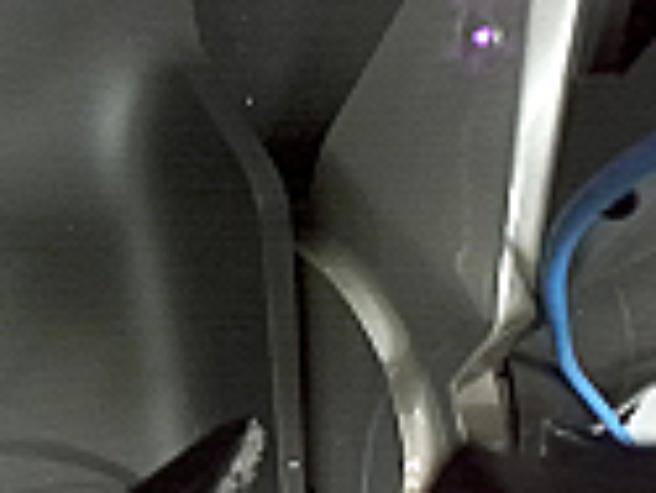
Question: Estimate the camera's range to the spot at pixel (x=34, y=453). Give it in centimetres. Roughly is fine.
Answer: About 15 centimetres

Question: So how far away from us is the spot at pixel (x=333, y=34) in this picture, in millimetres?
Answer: About 227 millimetres

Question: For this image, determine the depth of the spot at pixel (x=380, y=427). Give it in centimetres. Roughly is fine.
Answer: About 14 centimetres

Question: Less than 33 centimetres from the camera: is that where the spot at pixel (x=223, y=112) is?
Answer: Yep

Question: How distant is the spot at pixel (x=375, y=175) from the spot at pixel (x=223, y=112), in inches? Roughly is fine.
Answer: About 2 inches

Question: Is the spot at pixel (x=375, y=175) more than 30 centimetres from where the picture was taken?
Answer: Nope

